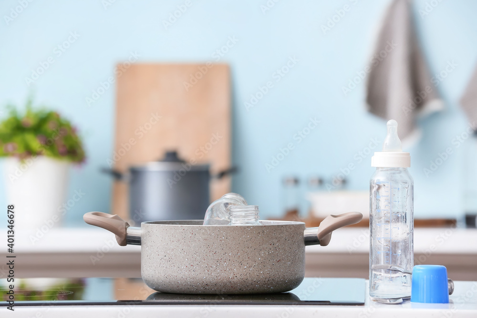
How much length does the glass baby bottle at (390, 220) have, in cm? About 20.7 centimeters.
How much length does the speckled gray pot at (222, 252) have, in cm? I make the speckled gray pot at (222, 252) about 30.8 centimeters.
Next, the distance between the speckled gray pot at (222, 252) and the blue bottle cap at (430, 284). Measure in cm. About 23.1 centimeters apart.
Looking at the picture, what's the actual width of the white nipple cap at (391, 150), in cm? Probably around 5.4 centimeters.
Quick check: the glass baby bottle at (390, 220) wider than 3 centimeters? Yes or no? yes
